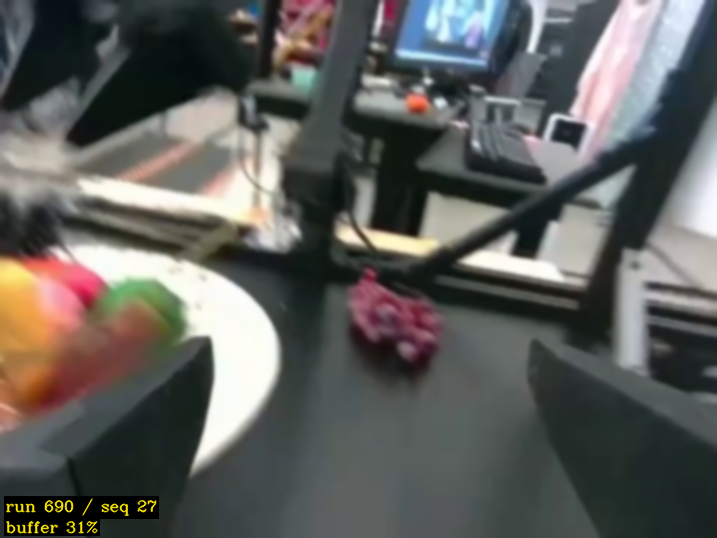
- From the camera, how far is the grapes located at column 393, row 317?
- About 47.4 centimeters.
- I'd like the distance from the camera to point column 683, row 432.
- About 6.8 centimeters.
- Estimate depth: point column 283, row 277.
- About 57.8 centimeters.
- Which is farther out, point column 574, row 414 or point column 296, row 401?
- Point column 296, row 401.
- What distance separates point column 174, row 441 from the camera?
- About 8.3 centimeters.
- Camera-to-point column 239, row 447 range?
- About 34.8 centimeters.
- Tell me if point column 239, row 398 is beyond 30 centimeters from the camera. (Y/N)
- Y.
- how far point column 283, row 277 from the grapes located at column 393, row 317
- About 16.7 centimeters.
